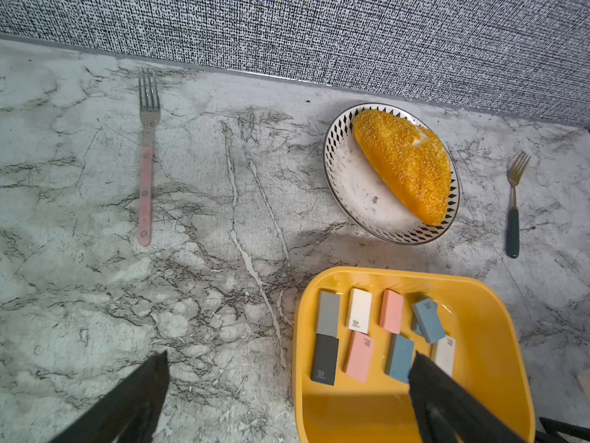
Query: Guess how far the pink-handled fork seen at (145, 184) is from the lens. (in cm)
Result: 28.5cm.
Query: I need the actual distance from point (555, 45) to the pink-handled fork seen at (145, 184), not the on-screen one. (in cm)
Result: 64.6cm.
Query: I want to know how far point (517, 130) is from point (212, 376). (in cm)
Result: 63.6cm.
Query: From where this photo was taken, how far away is point (215, 14)? (in cm)
Result: 33.6cm.
Query: how much further is point (554, 348) than point (212, 376) from the cam
(in cm)
Result: 11.2cm.
